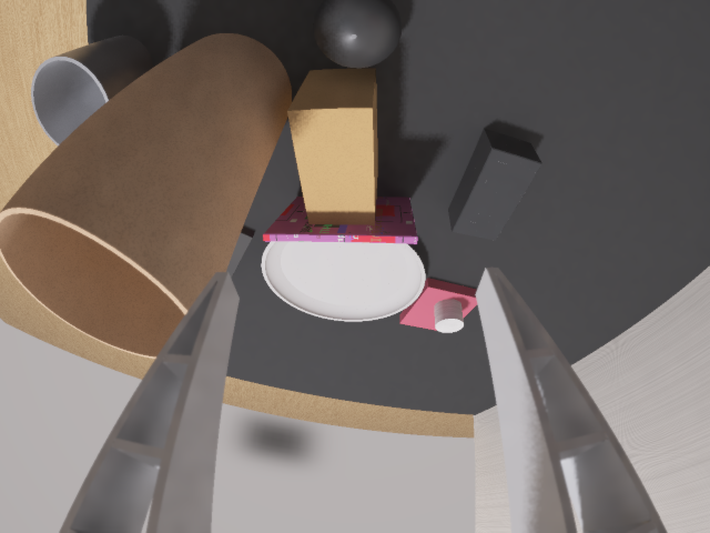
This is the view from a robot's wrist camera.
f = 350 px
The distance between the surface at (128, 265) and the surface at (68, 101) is 17 centimetres.
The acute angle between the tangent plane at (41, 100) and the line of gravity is 10°.
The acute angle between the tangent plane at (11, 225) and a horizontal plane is 90°.
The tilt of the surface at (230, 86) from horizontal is 89°.
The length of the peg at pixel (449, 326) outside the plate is 3 centimetres.
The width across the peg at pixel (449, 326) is 4 centimetres.
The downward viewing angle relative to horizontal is 39°.
